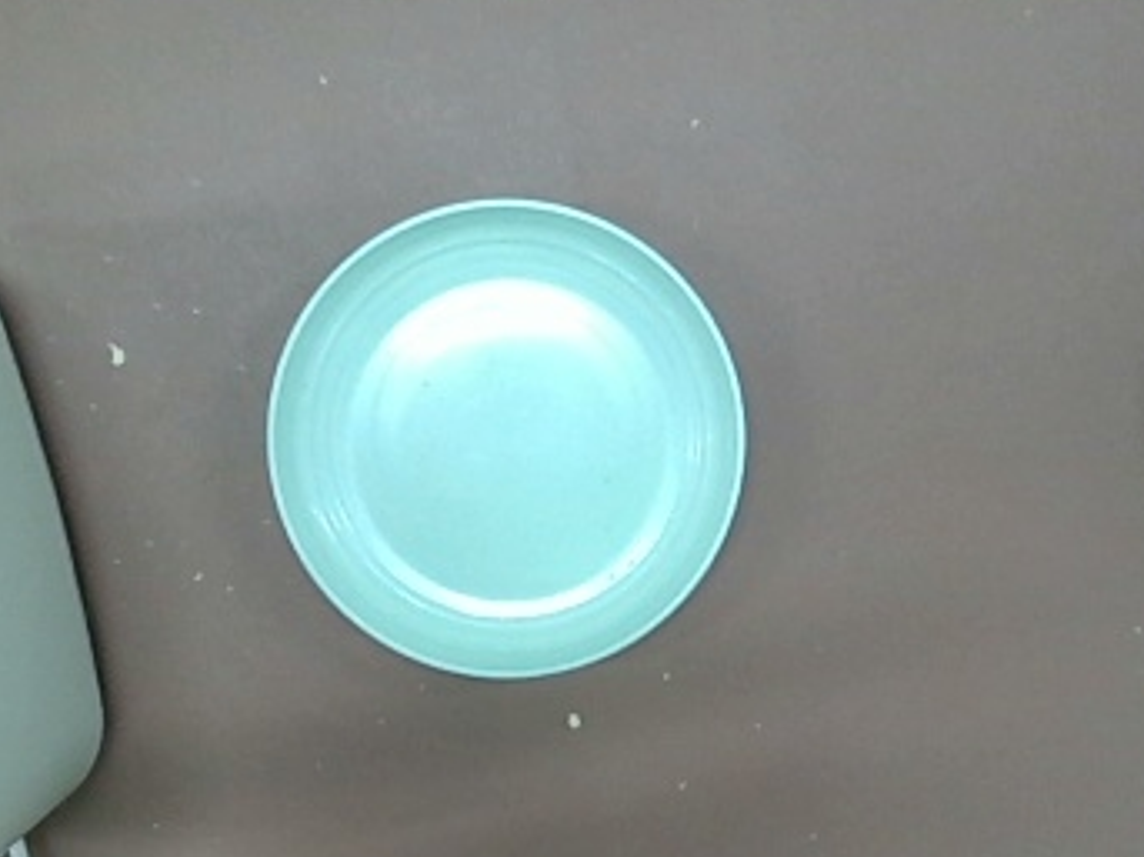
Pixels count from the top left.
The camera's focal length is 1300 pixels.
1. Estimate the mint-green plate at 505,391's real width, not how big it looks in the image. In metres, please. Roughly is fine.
0.20 m
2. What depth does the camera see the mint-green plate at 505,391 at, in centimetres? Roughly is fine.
55 cm
